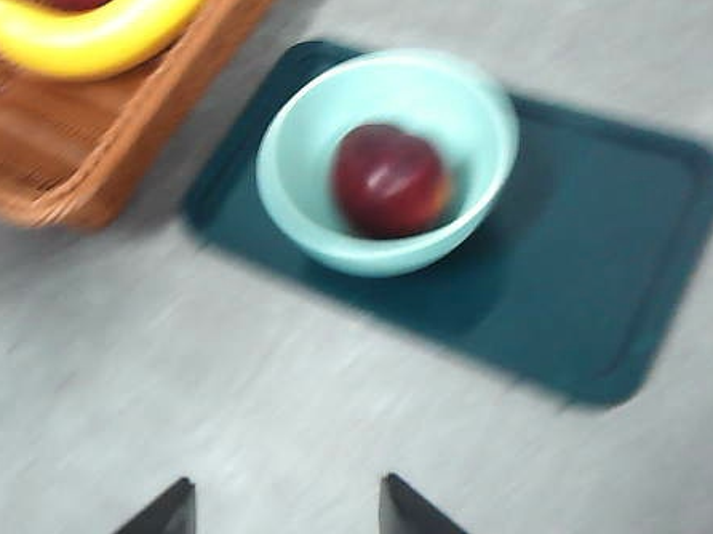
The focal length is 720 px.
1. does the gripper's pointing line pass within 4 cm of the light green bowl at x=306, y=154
Yes
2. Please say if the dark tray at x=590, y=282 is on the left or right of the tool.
Right
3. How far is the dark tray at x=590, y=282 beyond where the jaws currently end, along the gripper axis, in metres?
0.238 m
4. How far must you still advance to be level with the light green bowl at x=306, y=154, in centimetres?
29.5 cm
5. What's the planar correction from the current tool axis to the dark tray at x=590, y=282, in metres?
0.152 m right and 0.037 m down
